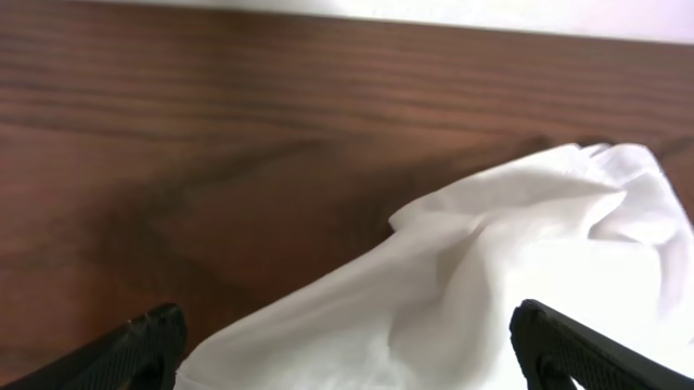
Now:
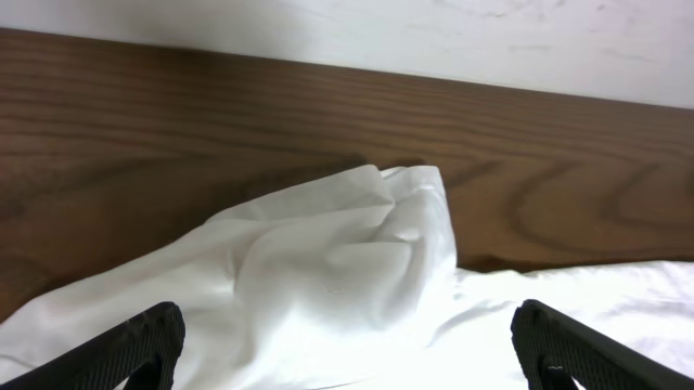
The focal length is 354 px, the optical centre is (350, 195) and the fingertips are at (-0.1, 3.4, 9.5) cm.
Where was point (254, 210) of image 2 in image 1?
[444, 201]
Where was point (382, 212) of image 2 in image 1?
[610, 203]
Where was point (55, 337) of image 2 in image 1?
[245, 358]
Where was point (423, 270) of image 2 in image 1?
[686, 282]
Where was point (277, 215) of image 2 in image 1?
[470, 207]
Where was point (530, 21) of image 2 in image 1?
out of view
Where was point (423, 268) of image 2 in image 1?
[686, 281]
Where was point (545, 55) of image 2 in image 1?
out of view
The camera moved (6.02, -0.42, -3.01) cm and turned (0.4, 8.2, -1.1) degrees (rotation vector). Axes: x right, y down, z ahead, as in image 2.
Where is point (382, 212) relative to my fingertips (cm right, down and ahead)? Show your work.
Same point in image 1: (610, 203)
Lens distortion: small
Without the rotation = (610, 203) rotated by (-0.4, -8.2, 1.1) degrees = (539, 209)
Parallax in x = 539 - 382 = 157 px
Pixels from centre = 539 - 350 = 189 px
Depth = (focal length × move right - pixels from centre × move ahead) / parallax = (354 × 6.02 - 189 × (-3.01)) / 157 = (2131.08 - (-568.89)) / 157 = 2699.97 / 157 = 17.2 cm
Right of the camera = (x - centre x) × depth / focal length = (382 - 350) × 17.2 / 354 = 1.6 cm
Down from the camera = (y - centre y) × depth / focal length = (212 - 195) × 17.2 / 354 = 0.8 cm
Offset = (right, down, depth) - fingertips = (1.6, 0.8, 17.2) - (-0.1, 3.4, 9.5) = (1.7, -2.6, 7.7) cm
Between the fingers? no
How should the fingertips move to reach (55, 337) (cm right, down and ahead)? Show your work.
Same point in image 1: (245, 358)
Lens distortion: small
Without the rotation = (245, 358) rotated by (-0.4, -8.2, 1.1) degrees = (183, 368)
Parallax in x = 183 - 55 = 128 px
Pixels from centre = 183 - 350 = -167 px
Depth = (focal length × move right - pixels from centre × move ahead) / parallax = (354 × 6.02 - (-167) × (-3.01)) / 128 = (2131.08 - 502.67) / 128 = 1628.41 / 128 = 12.7 cm
Right of the camera ≈ -10.7 cm
Down from the camera ≈ 5.2 cm
Offset = (right, down, depth) - fingertips = (-10.7, 5.2, 12.7) - (-0.1, 3.4, 9.5) = (-10.6, 1.8, 3.2) cm
Between the fingers? no
